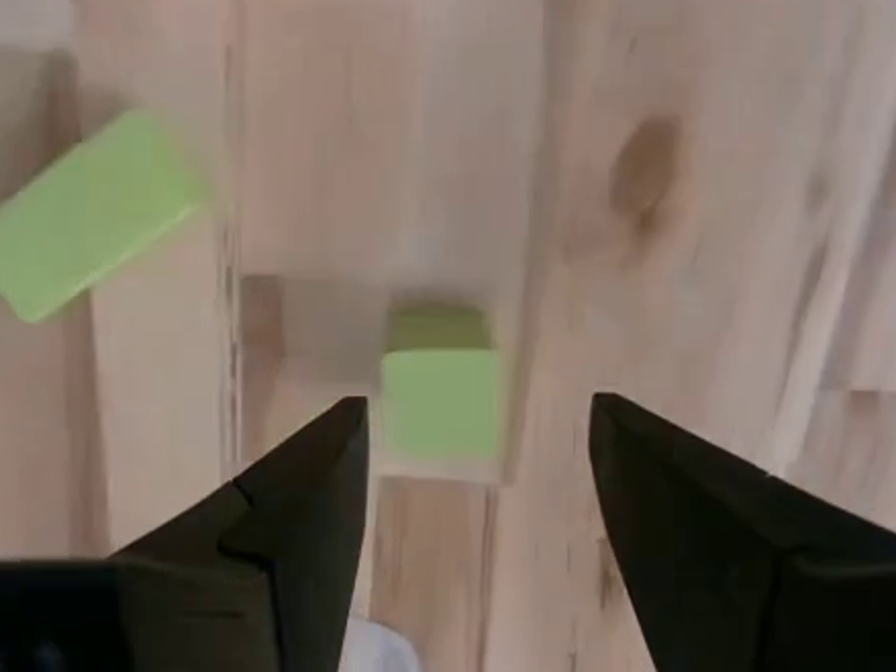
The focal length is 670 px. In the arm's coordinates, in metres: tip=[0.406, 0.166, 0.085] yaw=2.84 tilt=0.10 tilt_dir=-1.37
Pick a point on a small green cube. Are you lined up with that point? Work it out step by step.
Small green cube: pixel (443, 399)
Spot straight below the gripper: (477, 290)
Gap right in the image ≈ -0.009 m
Gap up in the image ≈ -0.022 m
Image right, in the arm's axes = (cos(yaw), sin(yaw)) = (cos(2.84), sin(2.84)) = (-0.955, 0.297)
Image up, in the arm's axes = (-sin(yaw), cos(yaw)) = (-0.297, -0.955)
Move = gap right · image right + gap up · image up = -0.009 · (-0.955, 0.297) + (-0.022) · (-0.297, -0.955) = (0.015, 0.018) m
New position = tip + move = (0.406, 0.166) + (0.015, 0.018) = (0.421, 0.184) m
Length of the move = √(0.015² + 0.018²) = 0.023 m
Lined up (within 0.02 m)? 0.023 ≥ 0.02, so no
